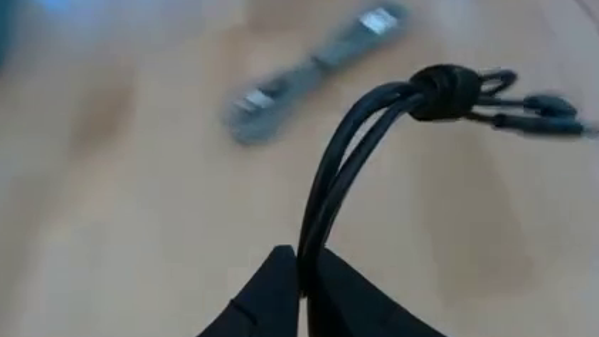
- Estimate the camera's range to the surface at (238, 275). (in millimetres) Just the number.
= 249
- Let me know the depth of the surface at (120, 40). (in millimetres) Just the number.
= 399
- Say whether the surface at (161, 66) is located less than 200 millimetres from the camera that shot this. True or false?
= false
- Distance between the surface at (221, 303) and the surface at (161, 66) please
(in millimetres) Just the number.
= 213
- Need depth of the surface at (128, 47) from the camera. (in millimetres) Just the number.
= 391
